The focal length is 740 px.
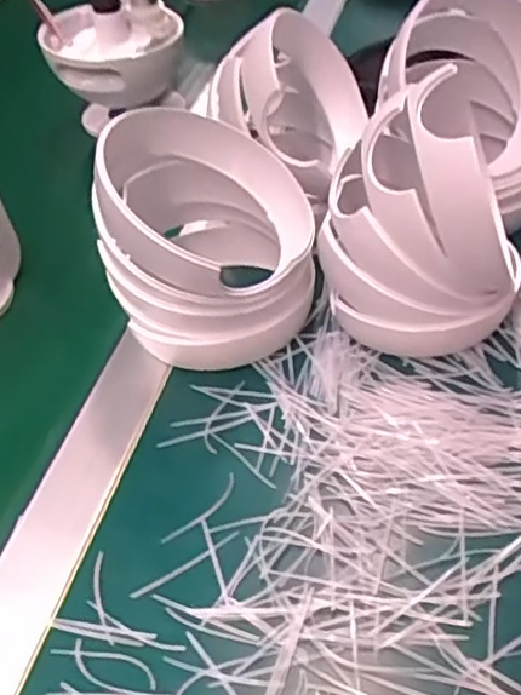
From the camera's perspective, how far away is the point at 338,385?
0.41 metres

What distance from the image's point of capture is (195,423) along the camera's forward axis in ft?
1.33

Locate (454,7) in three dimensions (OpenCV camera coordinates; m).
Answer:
(0.125, -0.217, 0.485)

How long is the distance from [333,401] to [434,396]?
55mm

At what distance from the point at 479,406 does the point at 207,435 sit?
14.6 cm

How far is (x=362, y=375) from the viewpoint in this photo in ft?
1.34

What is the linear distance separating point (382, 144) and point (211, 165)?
0.10m

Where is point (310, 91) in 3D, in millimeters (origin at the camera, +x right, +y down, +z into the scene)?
(38, -184, 553)

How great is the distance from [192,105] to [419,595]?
1.822 feet

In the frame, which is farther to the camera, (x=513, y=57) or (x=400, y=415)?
(x=513, y=57)

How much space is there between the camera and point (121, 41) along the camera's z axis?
26.22 inches

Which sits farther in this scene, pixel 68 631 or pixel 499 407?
pixel 499 407

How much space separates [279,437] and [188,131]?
0.18 metres

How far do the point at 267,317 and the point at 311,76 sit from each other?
21.2cm

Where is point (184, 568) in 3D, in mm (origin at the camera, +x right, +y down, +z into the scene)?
(-35, 102, 334)

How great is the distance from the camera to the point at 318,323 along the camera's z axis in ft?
1.49

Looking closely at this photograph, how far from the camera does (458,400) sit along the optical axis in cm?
38.9

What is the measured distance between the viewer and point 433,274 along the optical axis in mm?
374

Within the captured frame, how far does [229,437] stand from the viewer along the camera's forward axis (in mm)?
392

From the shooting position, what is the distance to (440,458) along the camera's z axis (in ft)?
1.18

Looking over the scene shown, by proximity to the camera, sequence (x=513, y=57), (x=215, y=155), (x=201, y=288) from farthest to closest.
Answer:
(x=513, y=57), (x=215, y=155), (x=201, y=288)

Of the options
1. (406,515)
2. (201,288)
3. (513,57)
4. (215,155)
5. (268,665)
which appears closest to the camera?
(268,665)

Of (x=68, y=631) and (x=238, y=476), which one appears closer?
(x=68, y=631)
